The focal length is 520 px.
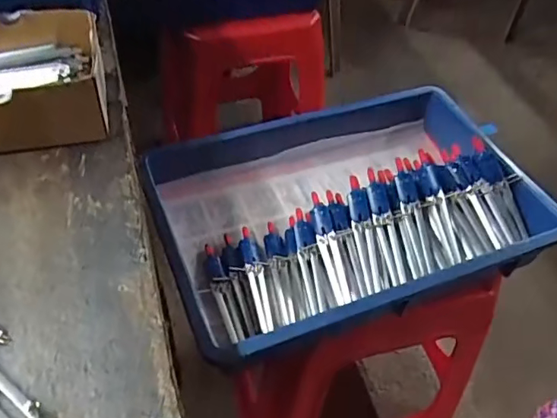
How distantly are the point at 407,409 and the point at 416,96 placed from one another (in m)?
0.618

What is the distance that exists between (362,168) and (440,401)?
371mm

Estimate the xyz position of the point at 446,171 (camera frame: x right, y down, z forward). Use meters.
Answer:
(0.203, -0.045, 0.629)

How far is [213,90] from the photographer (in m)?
1.186

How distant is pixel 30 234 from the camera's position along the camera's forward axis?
429 mm

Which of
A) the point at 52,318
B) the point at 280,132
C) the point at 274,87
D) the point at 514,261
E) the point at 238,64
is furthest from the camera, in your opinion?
the point at 274,87

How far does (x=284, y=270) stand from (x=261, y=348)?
0.450 ft

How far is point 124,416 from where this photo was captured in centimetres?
33.4

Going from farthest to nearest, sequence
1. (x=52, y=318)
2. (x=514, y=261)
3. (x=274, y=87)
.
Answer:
(x=274, y=87)
(x=514, y=261)
(x=52, y=318)

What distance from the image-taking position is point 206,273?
0.581m

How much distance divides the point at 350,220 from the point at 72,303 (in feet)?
1.036

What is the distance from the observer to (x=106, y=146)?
490mm

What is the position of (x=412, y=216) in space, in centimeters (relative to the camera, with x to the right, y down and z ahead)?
(15.3, 0.9, 59.5)

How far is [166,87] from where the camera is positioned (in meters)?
1.193

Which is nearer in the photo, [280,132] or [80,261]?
[80,261]

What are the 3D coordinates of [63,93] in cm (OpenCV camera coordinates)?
(-17.8, -9.5, 44.0)

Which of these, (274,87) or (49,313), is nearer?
(49,313)

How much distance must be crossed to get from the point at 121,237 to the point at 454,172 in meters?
0.402

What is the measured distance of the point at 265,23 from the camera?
89.1 cm

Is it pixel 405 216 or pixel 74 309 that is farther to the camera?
pixel 405 216

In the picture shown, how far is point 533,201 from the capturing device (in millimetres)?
606

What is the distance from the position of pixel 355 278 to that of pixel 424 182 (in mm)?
138

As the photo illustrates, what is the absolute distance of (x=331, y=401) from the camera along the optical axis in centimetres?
99.3
